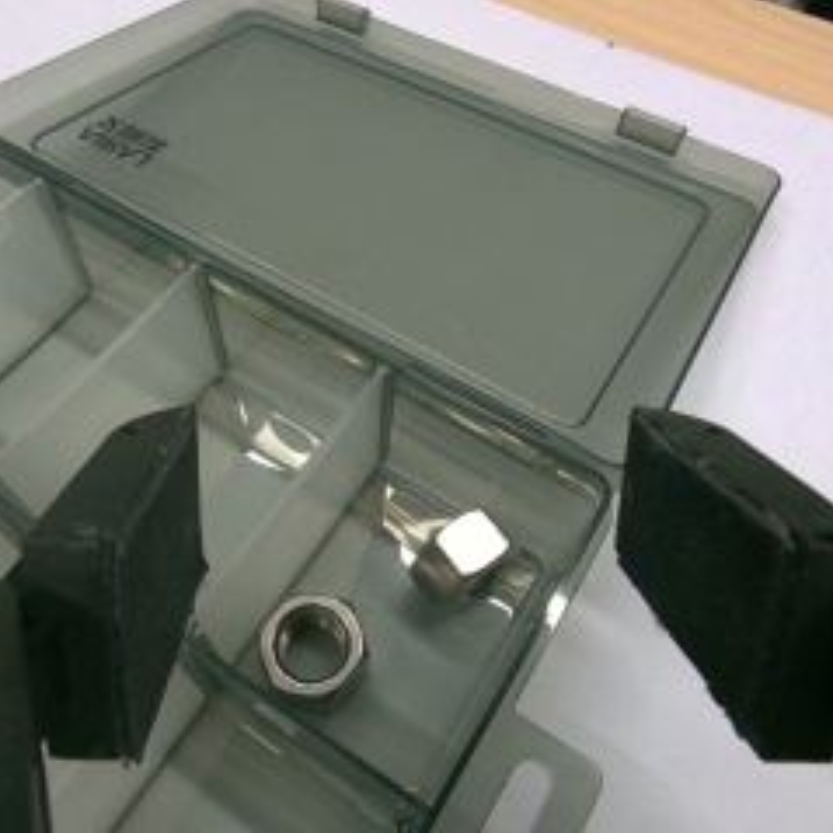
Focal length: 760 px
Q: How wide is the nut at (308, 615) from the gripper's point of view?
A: Best guess: 2.0 centimetres.
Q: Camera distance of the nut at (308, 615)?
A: That's 15.4 centimetres.
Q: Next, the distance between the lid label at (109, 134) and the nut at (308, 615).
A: About 16.0 centimetres, straight-line.
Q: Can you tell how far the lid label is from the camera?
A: About 22.9 centimetres.
